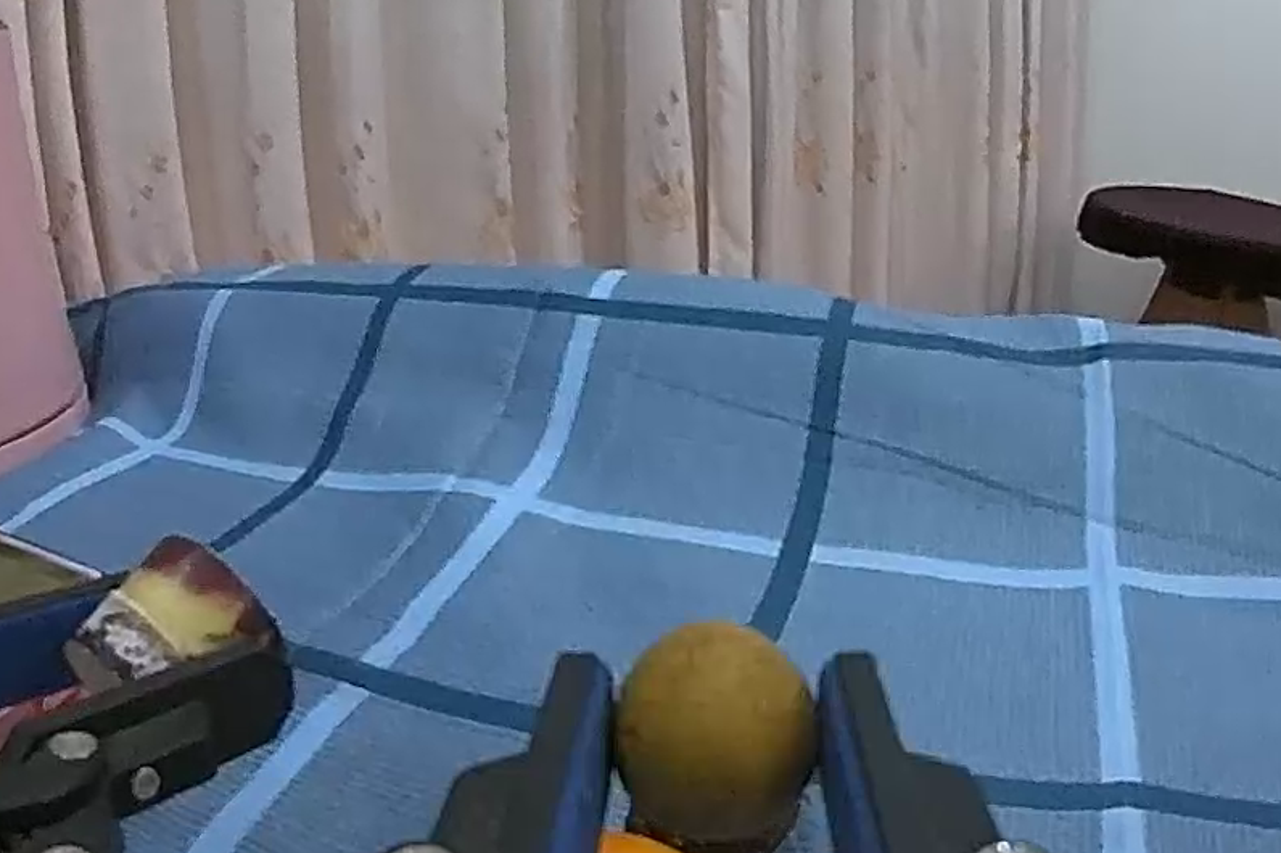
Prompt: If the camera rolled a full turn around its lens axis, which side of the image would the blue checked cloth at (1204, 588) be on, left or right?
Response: Right

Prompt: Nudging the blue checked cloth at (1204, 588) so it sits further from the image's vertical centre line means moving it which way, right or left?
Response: Right

